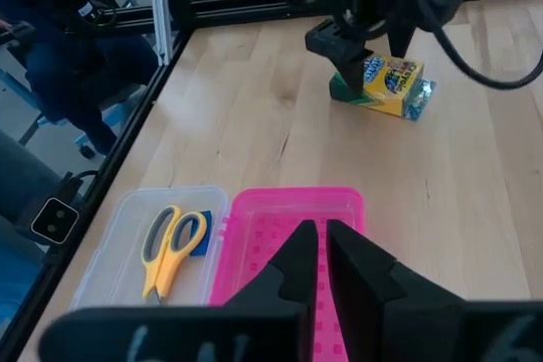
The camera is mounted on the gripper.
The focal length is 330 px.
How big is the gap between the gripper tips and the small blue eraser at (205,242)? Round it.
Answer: about 27 cm
